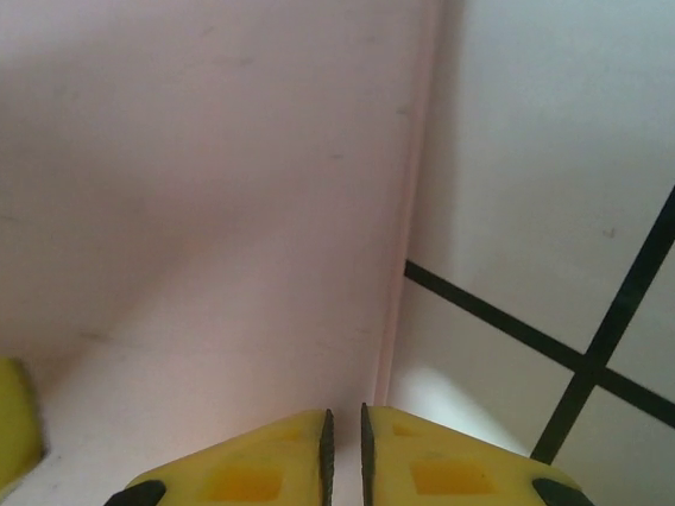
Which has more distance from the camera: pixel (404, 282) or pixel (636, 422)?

pixel (404, 282)

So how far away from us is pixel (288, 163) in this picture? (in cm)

12.4

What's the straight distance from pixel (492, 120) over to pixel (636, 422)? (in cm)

6.4

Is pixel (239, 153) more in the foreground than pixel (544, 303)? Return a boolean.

False

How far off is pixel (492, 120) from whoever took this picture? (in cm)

10.0

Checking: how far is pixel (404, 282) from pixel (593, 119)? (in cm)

5.3

